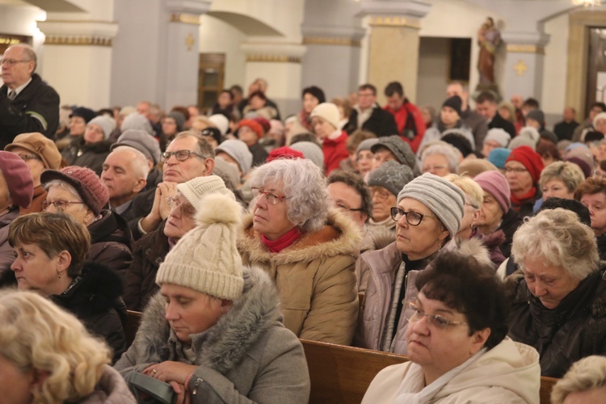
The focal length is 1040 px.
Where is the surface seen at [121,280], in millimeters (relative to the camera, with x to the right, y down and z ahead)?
(-709, 308, 4078)

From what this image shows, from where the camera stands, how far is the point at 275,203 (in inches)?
176

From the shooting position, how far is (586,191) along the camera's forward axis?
5633 millimetres

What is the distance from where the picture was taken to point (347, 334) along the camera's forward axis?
4.35m

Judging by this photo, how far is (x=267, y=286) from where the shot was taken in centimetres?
357

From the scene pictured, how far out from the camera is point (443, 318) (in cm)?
315

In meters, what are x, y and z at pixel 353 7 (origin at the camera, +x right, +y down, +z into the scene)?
(0.93, -3.58, 19.25)

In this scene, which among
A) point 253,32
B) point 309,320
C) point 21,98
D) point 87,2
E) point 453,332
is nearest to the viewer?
point 453,332

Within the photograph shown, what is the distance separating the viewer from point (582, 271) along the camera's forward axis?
160 inches

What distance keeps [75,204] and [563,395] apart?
291 centimetres

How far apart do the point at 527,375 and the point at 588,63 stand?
19.6 m

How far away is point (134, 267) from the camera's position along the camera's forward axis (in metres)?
5.05

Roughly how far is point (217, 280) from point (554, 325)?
145 centimetres

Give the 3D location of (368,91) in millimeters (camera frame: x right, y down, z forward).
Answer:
(729, -1221, 11555)

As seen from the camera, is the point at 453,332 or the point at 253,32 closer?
the point at 453,332

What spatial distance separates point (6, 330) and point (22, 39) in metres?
14.9

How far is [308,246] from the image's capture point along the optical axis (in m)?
4.39

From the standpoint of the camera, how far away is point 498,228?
6336 mm

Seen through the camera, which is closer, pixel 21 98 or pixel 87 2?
pixel 21 98

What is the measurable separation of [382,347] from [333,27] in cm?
1545

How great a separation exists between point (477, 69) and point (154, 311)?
64.0 feet

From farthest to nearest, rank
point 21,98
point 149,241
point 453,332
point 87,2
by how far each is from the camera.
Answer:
1. point 87,2
2. point 21,98
3. point 149,241
4. point 453,332

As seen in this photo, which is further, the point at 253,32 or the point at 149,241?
the point at 253,32
